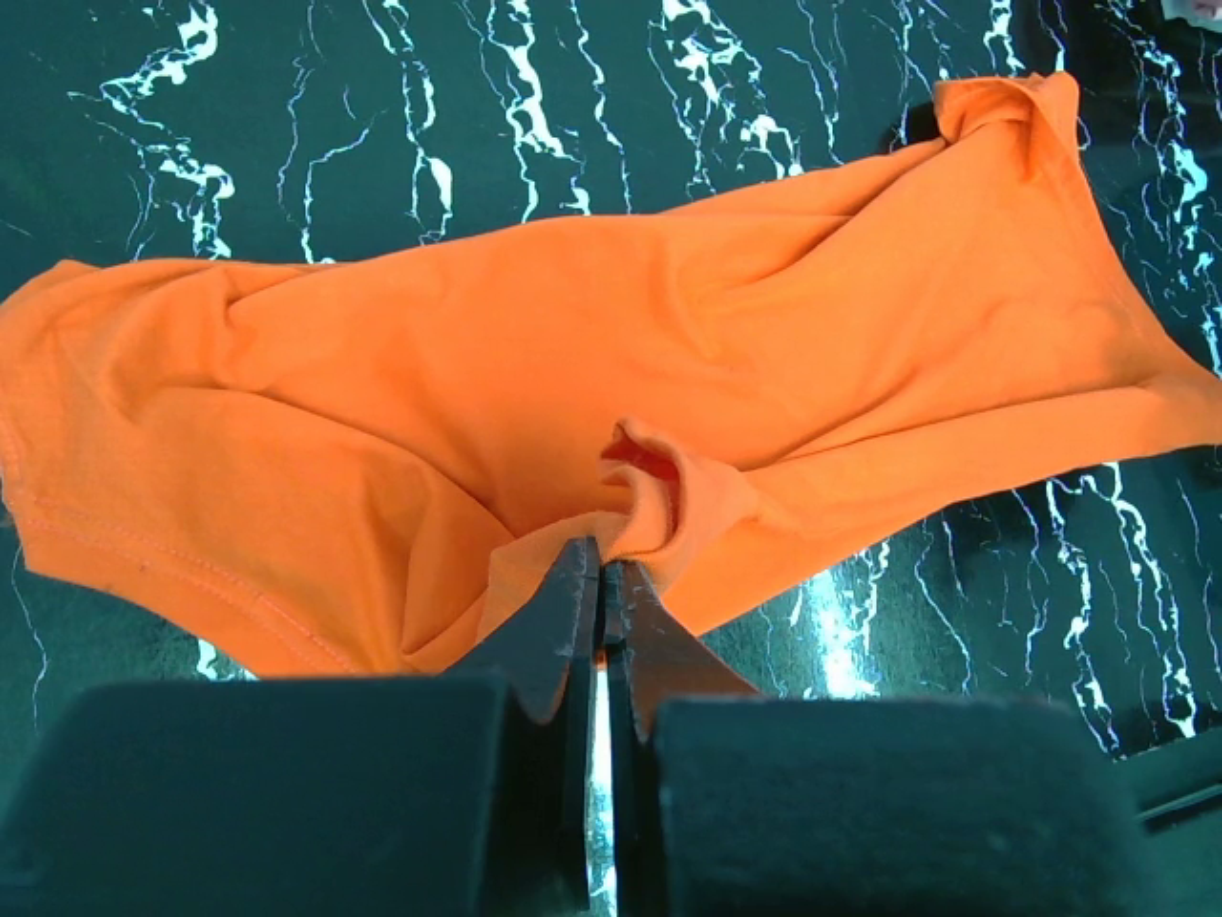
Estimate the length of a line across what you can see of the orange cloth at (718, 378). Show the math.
Real size: about 60.1 cm
Opposite edges: (16, 521), (1137, 294)
Size in the image = sqrt((1137 - 16)^2 + (521 - 294)^2) = 1144 px
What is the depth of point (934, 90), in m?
0.42
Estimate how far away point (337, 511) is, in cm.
32.1
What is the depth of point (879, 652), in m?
0.39
